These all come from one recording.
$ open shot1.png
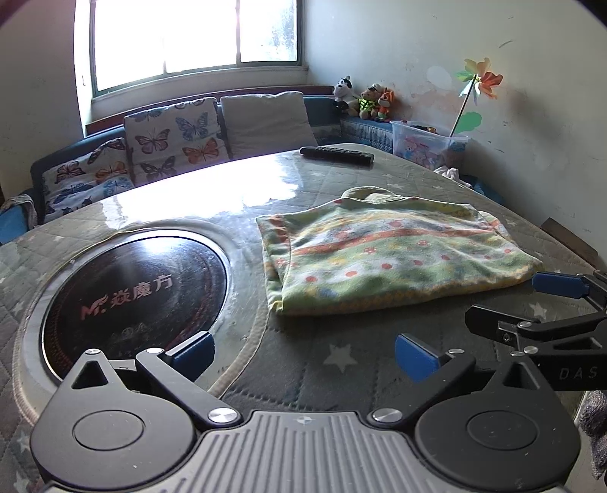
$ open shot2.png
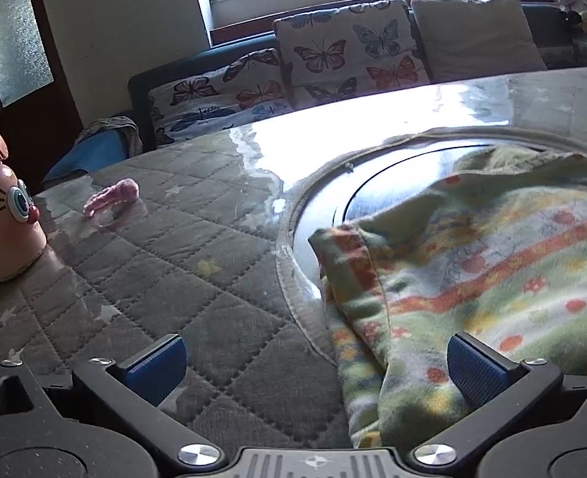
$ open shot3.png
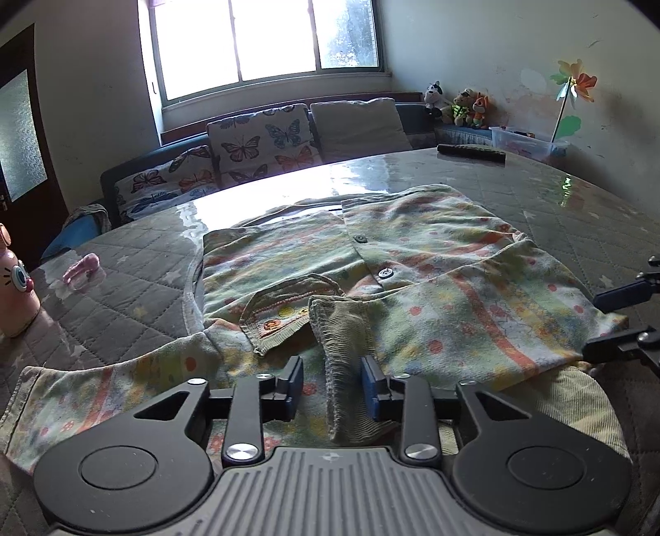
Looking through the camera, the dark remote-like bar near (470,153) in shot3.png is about 23.2 in away.
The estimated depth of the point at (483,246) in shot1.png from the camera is 11.2 in.
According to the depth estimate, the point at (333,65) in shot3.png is 89.4 in from the camera.
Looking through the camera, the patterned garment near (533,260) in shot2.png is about 6.9 in away.
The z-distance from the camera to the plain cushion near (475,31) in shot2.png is 60.8 in.
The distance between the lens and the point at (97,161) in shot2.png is 50.5 in.
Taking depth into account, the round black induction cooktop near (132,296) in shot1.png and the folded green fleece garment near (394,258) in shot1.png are 10.2 in apart.
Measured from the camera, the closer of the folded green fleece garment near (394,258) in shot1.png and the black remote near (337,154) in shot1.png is the folded green fleece garment.
